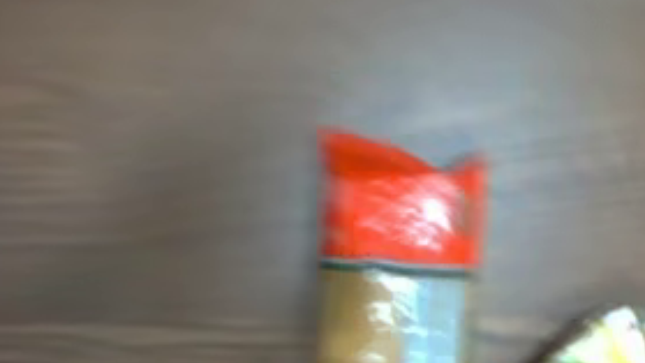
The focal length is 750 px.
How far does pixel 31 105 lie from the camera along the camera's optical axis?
423 mm

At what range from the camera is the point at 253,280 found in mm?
418

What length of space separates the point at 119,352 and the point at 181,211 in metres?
0.079

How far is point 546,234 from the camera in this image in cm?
42.1

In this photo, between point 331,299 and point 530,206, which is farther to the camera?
point 530,206

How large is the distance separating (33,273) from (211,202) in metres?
0.095

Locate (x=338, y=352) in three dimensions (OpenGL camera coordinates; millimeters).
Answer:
(10, -87, -388)

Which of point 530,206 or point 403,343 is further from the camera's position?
point 530,206

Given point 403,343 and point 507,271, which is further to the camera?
point 507,271

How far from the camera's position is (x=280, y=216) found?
1.380 feet

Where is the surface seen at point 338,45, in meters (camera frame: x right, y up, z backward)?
(0.011, 0.076, -0.426)

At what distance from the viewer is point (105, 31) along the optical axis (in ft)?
1.397

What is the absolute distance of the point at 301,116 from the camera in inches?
16.69

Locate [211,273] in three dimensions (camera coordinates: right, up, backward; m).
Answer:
(-0.057, -0.049, -0.419)

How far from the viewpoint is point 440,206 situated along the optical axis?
0.389m

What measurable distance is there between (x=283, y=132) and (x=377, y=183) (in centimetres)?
6.5

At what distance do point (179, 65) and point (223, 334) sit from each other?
14.6 cm

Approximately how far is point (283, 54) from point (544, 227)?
177 mm

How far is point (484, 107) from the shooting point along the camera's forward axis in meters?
0.425

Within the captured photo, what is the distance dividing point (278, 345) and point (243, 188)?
0.087 m

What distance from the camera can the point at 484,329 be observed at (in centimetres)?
41.8
